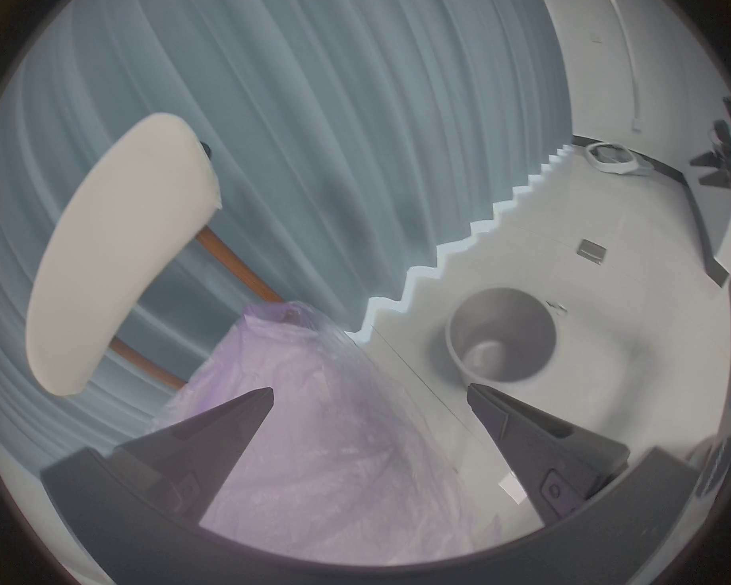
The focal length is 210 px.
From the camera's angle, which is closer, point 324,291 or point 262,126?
point 262,126

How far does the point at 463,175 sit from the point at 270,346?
2.606 feet

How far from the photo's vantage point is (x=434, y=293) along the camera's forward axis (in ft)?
2.551

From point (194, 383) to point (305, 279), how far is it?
1.232 ft

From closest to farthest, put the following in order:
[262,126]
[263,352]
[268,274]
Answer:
[263,352] → [262,126] → [268,274]

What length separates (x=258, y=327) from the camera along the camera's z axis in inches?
9.01

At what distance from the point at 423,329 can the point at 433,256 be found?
291 mm

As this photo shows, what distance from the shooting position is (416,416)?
503mm

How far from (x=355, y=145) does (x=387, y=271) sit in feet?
1.298

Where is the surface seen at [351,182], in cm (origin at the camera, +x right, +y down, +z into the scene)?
(-3.3, -26.9, 46.5)

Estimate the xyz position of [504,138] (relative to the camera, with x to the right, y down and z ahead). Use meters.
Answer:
(0.624, -0.690, 0.673)

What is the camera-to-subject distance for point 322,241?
574mm

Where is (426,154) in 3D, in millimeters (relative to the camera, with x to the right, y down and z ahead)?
(208, -471, 603)

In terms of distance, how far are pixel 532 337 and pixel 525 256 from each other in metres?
0.456

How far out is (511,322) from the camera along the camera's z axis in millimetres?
464

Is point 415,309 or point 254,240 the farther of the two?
point 415,309

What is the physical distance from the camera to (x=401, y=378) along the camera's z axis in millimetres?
620

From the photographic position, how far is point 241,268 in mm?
324

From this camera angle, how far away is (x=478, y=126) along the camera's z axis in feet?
1.885

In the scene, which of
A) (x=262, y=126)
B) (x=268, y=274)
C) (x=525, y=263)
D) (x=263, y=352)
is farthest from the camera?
(x=525, y=263)

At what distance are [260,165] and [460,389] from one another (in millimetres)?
763

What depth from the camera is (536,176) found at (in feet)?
2.984

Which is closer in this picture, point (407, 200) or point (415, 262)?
point (407, 200)
